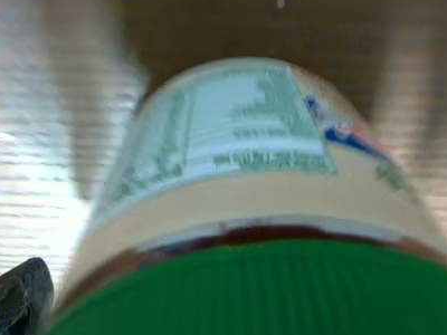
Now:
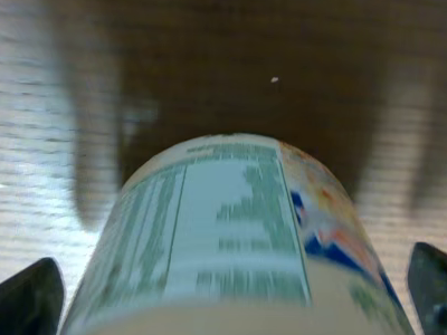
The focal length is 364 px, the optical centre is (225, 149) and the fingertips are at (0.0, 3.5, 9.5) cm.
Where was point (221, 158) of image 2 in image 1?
[231, 75]
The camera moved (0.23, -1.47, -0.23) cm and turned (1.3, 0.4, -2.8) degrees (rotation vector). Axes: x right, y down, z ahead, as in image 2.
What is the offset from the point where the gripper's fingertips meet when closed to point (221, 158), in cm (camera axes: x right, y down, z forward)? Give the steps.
Match in image 1: (231, 75)
Lens distortion: small
With the camera's turn undone = (231, 75) rotated by (-1.3, -0.4, 2.8) degrees = (232, 84)
Shift in y = 84 - 158 = -74 px
Pixels from centre = 84 - 149 = -65 px
Depth = (focal length * move down - pixels from centre * move ahead) / shift = (364 * (-1.47) - (-65) * (-0.23)) / (-74) = (-535.08 - 14.95) / (-74) = -550.03 / (-74) = 7.4 cm
Right of the camera = (x - centre x) * depth / focal length = (221 - 225) * 7.4 / 364 = -0.1 cm
Down from the camera = (y - centre y) * depth / focal length = (158 - 149) * 7.4 / 364 = 0.2 cm
From the fingertips = (right, down, depth) - fingertips = (-0.1, 0.2, 7.4) - (0.0, 3.5, 9.5) = (-0.1, -3.3, -2.1) cm
Between the fingers? no
